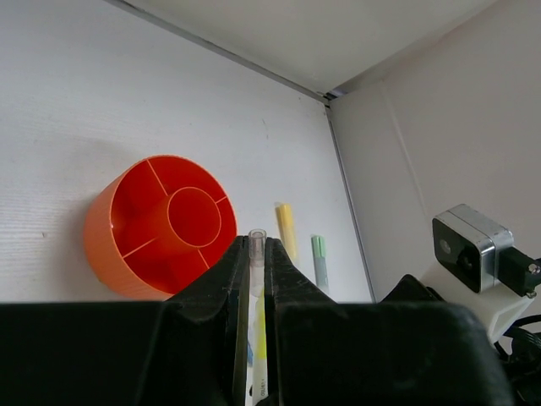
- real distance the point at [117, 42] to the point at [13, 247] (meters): 0.304
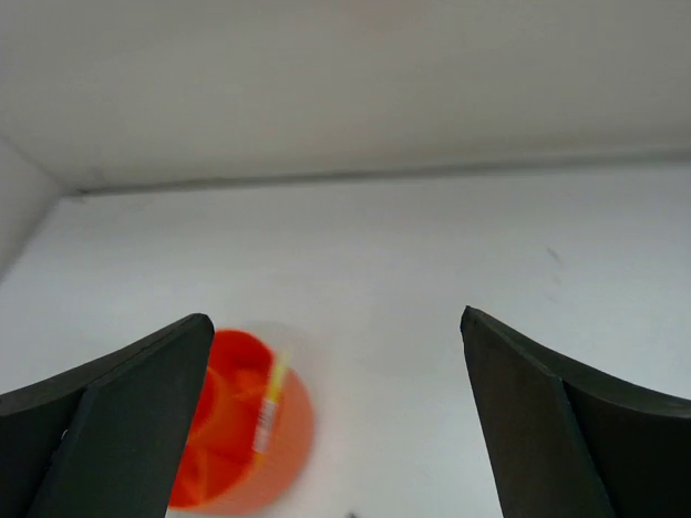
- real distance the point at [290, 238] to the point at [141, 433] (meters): 0.484
